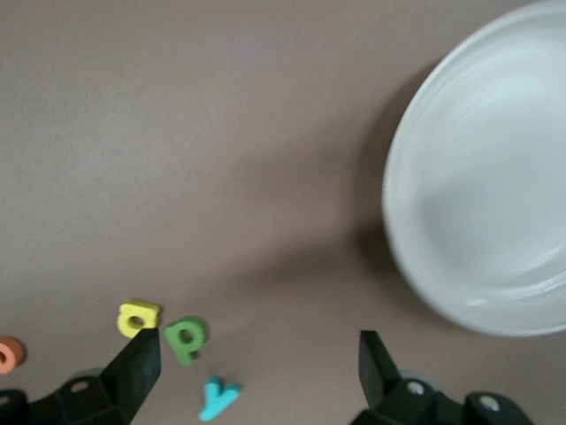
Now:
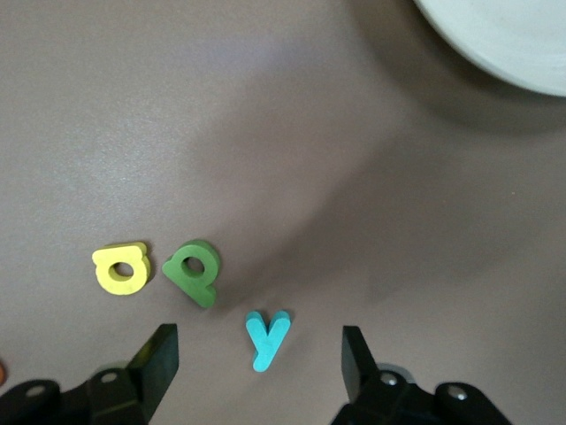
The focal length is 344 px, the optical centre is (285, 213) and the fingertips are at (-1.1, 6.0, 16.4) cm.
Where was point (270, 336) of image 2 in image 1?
[220, 399]
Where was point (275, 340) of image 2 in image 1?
[223, 403]
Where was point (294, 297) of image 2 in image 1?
[247, 376]
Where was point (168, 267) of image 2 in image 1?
[168, 332]
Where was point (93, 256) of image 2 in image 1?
[120, 307]
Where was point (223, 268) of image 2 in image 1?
[205, 343]
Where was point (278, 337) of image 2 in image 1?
[226, 401]
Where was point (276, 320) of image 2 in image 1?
[229, 389]
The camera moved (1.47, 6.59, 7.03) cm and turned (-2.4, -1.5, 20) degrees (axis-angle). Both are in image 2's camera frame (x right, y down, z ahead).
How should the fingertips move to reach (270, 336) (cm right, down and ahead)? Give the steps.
In image 1: (220, 399)
Lens distortion: small
Without the rotation = (220, 399) rotated by (2.4, 1.5, -20) degrees = (294, 390)
Shift in y = 390 − 336 = 54 px
Pixels from centre = 390 − 213 = 177 px
Depth = (focal length × move down − pixels from centre × move ahead) / shift = (344 × 6.59 − 177 × 7.03) / 54 = (2266.96 − 1244.31) / 54 = 1022.65 / 54 = 18.9 cm
Right of the camera = (x − centre x) × depth / focal length = (270 − 285) × 18.9 / 344 = -0.8 cm
Down from the camera = (y − centre y) × depth / focal length = (336 − 213) × 18.9 / 344 = 6.8 cm
From the fingertips = (right, down, depth) − fingertips = (-0.8, 6.8, 18.9) − (-1.1, 6.0, 16.4) = (0.3, 0.8, 2.5) cm
Is that point where the fingertips would close? no
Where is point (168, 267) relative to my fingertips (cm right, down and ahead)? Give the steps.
In image 1: (168, 332)
Lens distortion: small
Without the rotation = (168, 332) rotated by (2.4, 1.5, -20) degrees = (224, 346)
Shift in y = 346 − 267 = 79 px
Pixels from centre = 346 − 213 = 133 px
Depth = (focal length × move down − pixels from centre × move ahead) / shift = (344 × 6.59 − 133 × 7.03) / 79 = (2266.96 − 934.99) / 79 = 1331.97 / 79 = 16.9 cm
Right of the camera = (x − centre x) × depth / focal length = (168 − 285) × 16.9 / 344 = -5.7 cm
Down from the camera = (y − centre y) × depth / focal length = (267 − 213) × 16.9 / 344 = 2.7 cm
From the fingertips = (right, down, depth) − fingertips = (-5.7, 2.7, 16.9) − (-1.1, 6.0, 16.4) = (-4.6, -3.3, 0.5) cm
Is that point where the fingertips would close? no
